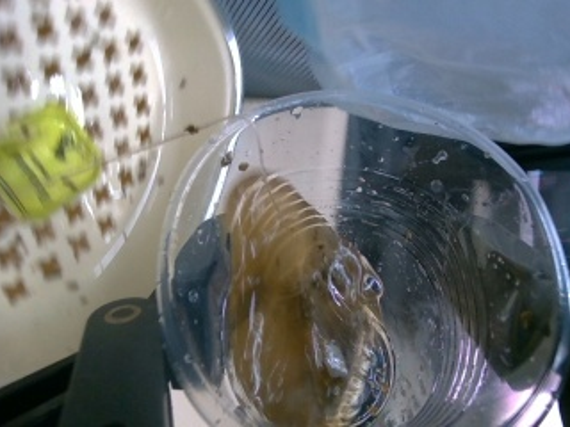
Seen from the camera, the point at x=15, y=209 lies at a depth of 119mm.
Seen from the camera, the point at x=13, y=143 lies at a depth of 116mm.
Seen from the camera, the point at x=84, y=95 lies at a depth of 132mm.
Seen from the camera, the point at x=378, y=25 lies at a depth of 147mm.
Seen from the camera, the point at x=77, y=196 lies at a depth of 134mm.
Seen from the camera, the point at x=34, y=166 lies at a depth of 122mm.
